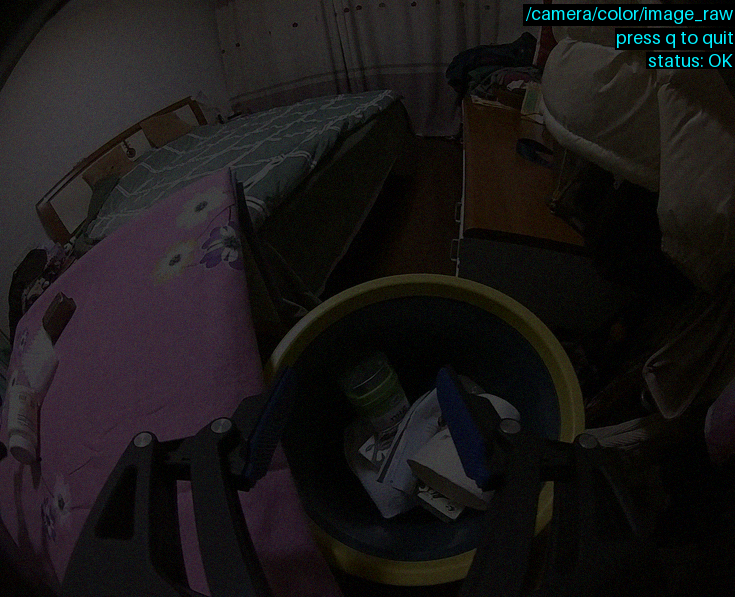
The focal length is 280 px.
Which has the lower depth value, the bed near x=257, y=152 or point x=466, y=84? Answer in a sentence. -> The nearer one is the bed near x=257, y=152.
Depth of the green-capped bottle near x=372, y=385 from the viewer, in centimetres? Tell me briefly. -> Around 24.5 cm.
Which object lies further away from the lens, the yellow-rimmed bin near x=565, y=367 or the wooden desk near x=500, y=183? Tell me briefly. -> the wooden desk
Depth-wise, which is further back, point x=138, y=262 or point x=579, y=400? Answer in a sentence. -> Point x=138, y=262 is further.
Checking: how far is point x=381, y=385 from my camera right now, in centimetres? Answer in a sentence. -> It's roughly 24.7 cm from the lens.
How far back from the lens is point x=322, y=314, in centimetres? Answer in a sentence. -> I'd say 23.4 cm.
